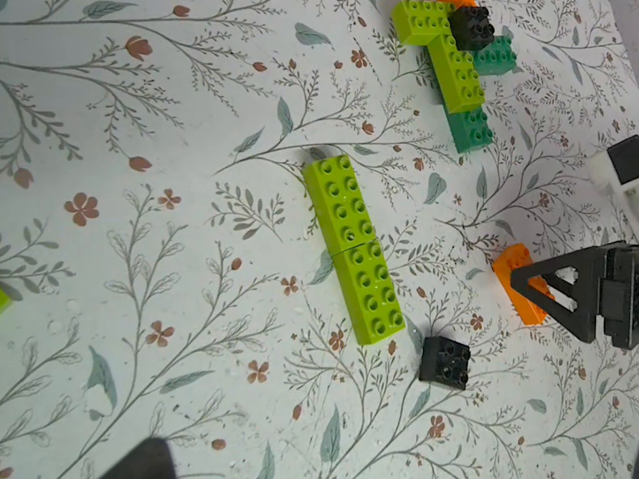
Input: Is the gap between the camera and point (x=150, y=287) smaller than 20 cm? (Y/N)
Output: N
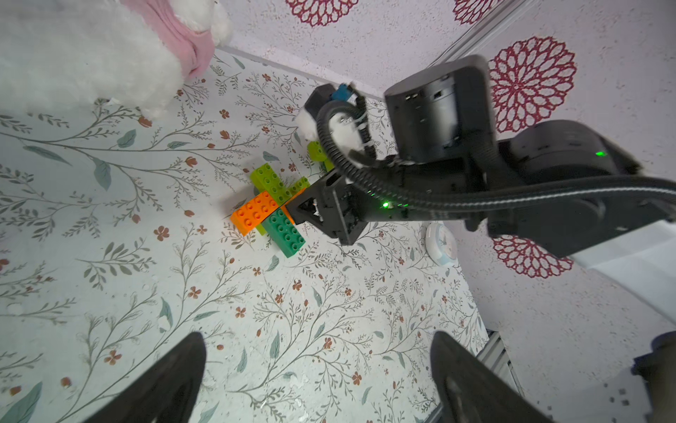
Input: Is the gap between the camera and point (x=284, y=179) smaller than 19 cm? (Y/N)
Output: N
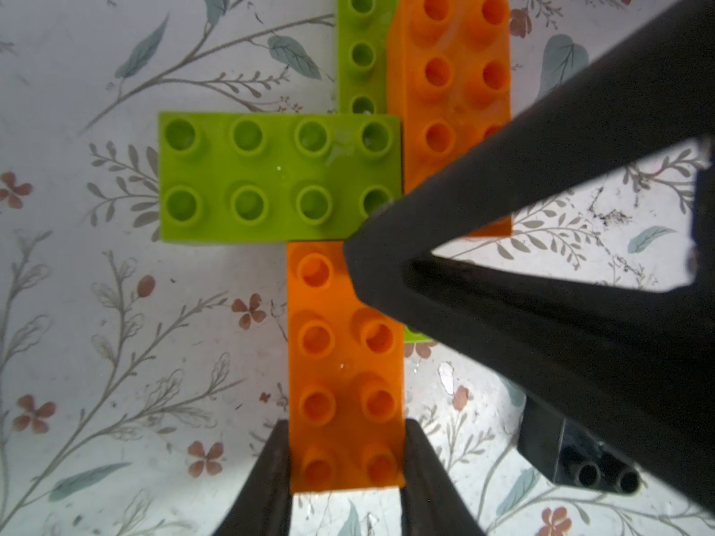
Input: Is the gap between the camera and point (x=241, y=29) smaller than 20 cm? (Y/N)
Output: Y
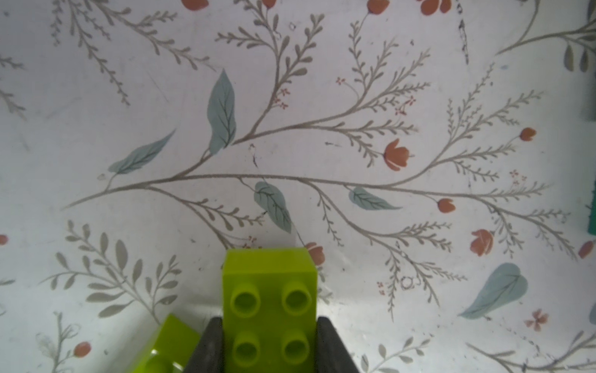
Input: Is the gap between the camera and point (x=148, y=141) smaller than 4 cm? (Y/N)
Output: N
